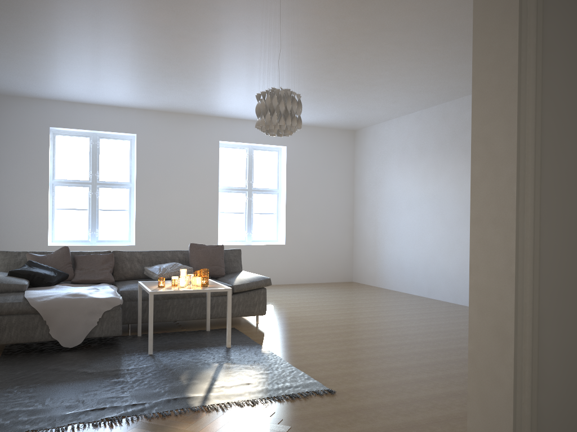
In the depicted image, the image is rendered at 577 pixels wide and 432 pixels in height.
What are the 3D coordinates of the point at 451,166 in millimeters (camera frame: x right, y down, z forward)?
(2243, -789, 6894)

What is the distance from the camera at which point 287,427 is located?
2583 millimetres

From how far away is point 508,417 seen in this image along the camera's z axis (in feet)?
3.81

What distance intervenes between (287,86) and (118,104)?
2.76 meters

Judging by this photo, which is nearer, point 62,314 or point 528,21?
point 528,21

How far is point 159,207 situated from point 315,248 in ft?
9.29

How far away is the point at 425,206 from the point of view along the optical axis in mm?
7371

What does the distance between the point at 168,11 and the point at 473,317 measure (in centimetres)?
375

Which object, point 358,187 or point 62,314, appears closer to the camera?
point 62,314

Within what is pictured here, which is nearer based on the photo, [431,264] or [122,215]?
[431,264]

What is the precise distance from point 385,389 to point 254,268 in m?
5.39

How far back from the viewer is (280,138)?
864 centimetres

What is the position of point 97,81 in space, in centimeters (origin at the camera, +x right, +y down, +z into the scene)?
(-237, -177, 620)

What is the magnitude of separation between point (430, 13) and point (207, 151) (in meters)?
4.77

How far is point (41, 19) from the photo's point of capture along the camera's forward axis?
170 inches

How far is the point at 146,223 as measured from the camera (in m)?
7.73

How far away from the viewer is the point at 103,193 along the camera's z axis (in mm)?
7719

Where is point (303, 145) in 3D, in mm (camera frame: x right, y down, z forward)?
(273, -1387, 8817)

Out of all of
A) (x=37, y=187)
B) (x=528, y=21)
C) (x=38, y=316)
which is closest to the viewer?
(x=528, y=21)

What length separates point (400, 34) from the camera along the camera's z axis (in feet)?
14.9

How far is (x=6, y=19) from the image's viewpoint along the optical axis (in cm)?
432

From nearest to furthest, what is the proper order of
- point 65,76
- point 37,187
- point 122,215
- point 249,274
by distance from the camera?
point 249,274 → point 65,76 → point 37,187 → point 122,215

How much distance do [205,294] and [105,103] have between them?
390 centimetres
